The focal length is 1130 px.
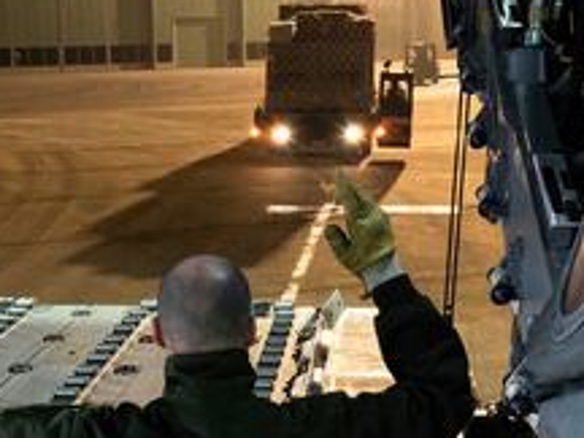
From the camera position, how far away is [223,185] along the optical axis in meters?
14.3

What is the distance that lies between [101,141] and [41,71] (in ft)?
37.1

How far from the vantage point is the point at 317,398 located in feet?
7.69

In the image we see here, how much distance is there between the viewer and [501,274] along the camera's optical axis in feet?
14.6

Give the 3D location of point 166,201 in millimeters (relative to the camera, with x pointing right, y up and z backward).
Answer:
(-1481, 203, -13298)

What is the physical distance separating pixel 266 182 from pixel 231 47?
1612 cm

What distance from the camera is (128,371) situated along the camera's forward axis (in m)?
5.13

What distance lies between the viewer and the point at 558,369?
263 cm

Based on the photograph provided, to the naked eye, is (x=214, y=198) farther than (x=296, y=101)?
No

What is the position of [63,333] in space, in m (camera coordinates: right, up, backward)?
(-1.20, -0.60, -5.85)

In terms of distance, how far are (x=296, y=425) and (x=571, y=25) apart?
11.1 ft

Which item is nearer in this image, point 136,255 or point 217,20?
point 136,255

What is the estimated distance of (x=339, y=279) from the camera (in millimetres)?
10069

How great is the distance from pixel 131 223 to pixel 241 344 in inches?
396

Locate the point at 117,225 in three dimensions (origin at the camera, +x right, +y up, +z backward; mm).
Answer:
(-1870, -72, -12070)

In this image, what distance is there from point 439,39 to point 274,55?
60.3 ft

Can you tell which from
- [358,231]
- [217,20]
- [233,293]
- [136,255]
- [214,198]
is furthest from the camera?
[217,20]

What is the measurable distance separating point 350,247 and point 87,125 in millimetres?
17102

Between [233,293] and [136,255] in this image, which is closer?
[233,293]

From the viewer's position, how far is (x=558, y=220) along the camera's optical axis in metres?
3.89

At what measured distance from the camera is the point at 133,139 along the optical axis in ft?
58.7

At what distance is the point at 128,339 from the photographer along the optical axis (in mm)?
5614

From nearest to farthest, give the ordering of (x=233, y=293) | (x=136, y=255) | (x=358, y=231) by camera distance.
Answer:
(x=233, y=293), (x=358, y=231), (x=136, y=255)
